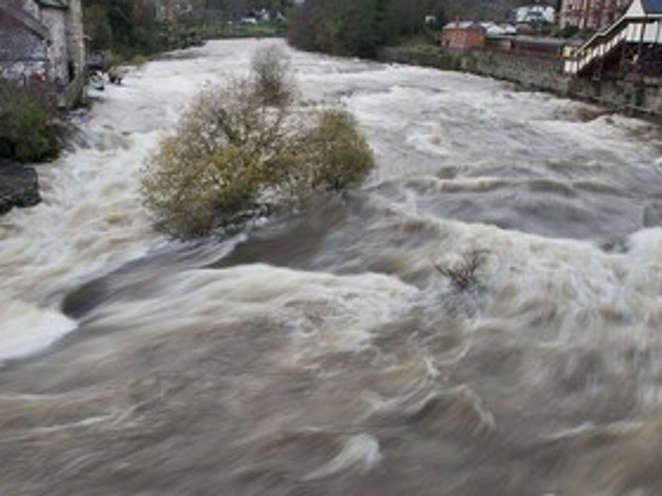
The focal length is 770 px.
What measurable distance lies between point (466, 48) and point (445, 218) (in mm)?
43408

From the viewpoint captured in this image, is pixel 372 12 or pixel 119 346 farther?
pixel 372 12

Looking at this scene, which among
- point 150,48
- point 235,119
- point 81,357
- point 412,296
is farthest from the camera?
point 150,48

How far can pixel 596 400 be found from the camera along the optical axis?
11.4 meters

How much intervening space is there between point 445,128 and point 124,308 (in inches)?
808

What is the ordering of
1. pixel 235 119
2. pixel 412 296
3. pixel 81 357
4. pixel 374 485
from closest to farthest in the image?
pixel 374 485
pixel 81 357
pixel 412 296
pixel 235 119

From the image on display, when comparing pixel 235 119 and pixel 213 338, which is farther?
pixel 235 119

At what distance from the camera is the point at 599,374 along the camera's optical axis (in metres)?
12.1

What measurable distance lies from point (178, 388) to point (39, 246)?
8799mm

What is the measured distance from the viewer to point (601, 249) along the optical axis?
58.5 ft

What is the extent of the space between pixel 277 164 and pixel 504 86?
3114 centimetres

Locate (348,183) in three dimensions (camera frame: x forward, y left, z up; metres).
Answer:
(21.73, -0.43, 1.78)

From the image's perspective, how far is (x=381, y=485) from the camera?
939cm

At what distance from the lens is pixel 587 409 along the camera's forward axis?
11151mm

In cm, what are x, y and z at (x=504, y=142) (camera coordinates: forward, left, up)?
(2972, -629, 384)

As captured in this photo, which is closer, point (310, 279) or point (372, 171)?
point (310, 279)

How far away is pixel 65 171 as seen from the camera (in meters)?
24.8

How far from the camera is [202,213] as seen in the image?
18883mm

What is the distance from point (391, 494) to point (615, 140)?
2463cm

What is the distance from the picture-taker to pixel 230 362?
12.4m

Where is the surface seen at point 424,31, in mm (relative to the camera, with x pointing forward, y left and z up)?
(70680, -7958, 19013)

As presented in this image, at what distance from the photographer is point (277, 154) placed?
20278mm

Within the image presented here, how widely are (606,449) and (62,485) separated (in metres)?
6.91
